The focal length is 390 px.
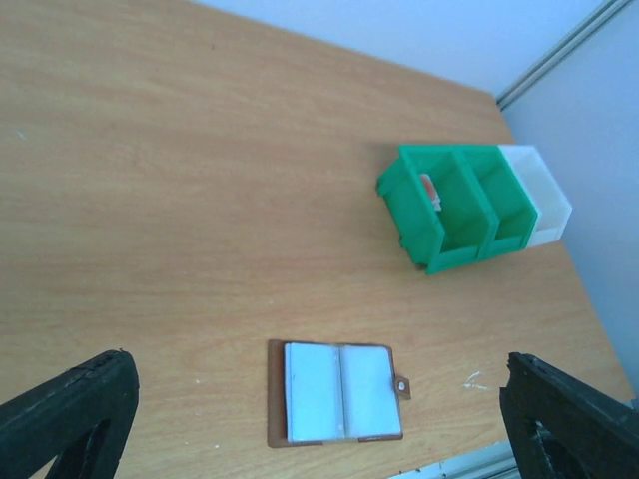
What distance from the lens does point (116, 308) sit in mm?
371

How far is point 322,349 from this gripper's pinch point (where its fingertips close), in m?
0.352

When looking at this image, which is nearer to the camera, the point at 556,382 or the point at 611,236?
the point at 556,382

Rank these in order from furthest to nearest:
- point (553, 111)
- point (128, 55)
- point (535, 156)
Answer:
point (553, 111)
point (535, 156)
point (128, 55)

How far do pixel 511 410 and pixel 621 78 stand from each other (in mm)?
908

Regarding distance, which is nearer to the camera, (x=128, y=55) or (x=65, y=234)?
(x=65, y=234)

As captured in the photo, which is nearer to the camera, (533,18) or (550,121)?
(533,18)

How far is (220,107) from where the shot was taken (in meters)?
0.540

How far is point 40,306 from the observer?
345 mm

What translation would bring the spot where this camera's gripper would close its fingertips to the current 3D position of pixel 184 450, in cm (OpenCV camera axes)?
(-11.8, 15.7, 25.0)

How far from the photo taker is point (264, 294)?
0.445 metres

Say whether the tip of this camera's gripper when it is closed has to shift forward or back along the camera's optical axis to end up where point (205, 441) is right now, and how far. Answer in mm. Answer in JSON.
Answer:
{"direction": "forward", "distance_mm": 260}

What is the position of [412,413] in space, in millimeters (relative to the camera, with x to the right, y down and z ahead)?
(115, 210, 461)

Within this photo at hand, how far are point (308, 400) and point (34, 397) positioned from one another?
1.191 feet

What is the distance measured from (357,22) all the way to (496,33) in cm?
29.7

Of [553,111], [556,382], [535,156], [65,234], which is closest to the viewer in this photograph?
[556,382]

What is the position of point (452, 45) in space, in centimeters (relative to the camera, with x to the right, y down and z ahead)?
(27.8, -39.0, 79.0)

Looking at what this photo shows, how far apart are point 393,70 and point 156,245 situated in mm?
605

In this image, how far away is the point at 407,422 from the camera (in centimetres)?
45.3

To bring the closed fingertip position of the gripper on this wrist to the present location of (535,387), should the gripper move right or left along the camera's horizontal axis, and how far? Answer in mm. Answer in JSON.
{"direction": "right", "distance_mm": 44}

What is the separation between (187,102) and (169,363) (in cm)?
33.7

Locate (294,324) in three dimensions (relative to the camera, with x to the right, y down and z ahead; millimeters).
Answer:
(-25, 100, 445)

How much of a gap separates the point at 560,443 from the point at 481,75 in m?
0.967

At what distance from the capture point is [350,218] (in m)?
0.556

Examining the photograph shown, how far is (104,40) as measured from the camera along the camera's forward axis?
19.85 inches

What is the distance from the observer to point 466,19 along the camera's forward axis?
0.736 meters

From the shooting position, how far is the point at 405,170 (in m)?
0.547
